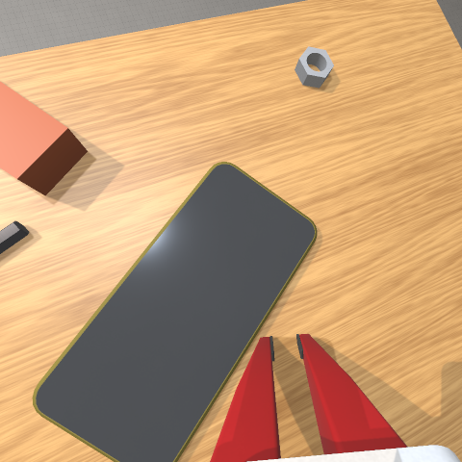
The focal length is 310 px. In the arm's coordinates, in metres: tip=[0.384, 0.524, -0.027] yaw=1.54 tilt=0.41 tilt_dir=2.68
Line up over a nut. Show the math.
Nut: pixel (316, 61)
Going straight down, the gripper lands at: (282, 337)
Gap right in the picture ≈ 0.033 m
Gap up in the picture ≈ 0.163 m
Picture right, in the arm's axes = (cos(yaw), sin(yaw)) = (cos(1.54), sin(1.54)) = (0.031, 1.000)
Picture up, in the arm's axes = (-sin(yaw), cos(yaw)) = (-1.000, 0.031)
Move = gap right × picture right + gap up × picture up = 0.033 × (0.031, 1.000) + 0.163 × (-1.000, 0.031) = (-0.162, 0.038) m
Target = tip + move = (0.384, 0.524) + (-0.162, 0.038) = (0.222, 0.562) m
Length of the move = √((-0.162)² + 0.038²) = 0.166 m
Lined up before the move (within 0.02 m)? 0.166 ≥ 0.02, so no
